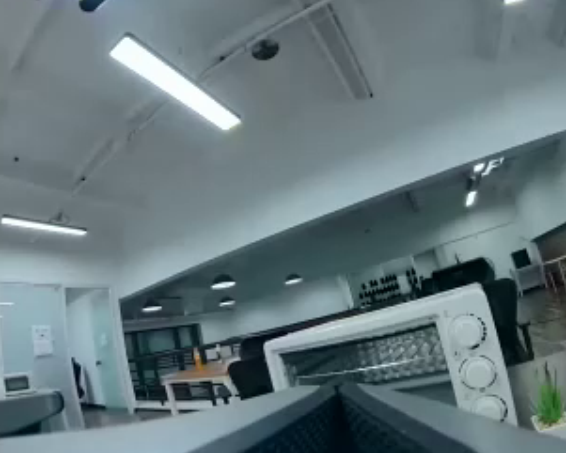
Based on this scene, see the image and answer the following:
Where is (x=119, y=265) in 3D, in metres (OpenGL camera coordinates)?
(-3.076, -0.693, -5.090)

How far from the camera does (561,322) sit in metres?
2.440

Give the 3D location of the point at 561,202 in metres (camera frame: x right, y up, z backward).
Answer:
(4.286, 0.470, -3.149)

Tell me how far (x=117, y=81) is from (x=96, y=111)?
497mm

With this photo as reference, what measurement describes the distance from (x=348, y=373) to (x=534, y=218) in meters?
4.713

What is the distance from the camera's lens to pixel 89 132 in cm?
302.3

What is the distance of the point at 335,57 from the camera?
2.569 metres

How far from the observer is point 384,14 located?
84.49 inches

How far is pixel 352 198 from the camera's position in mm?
3061

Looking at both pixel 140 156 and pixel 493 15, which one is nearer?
pixel 493 15

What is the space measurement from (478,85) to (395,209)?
220.0cm

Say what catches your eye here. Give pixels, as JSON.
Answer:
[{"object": "oven", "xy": [390, 346]}]

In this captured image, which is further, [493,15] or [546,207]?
[546,207]

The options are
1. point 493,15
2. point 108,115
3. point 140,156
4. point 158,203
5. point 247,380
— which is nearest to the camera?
point 247,380

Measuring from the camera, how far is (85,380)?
5119 millimetres

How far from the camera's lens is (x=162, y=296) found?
5.448 m

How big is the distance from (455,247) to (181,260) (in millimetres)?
4177

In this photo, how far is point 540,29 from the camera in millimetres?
2012
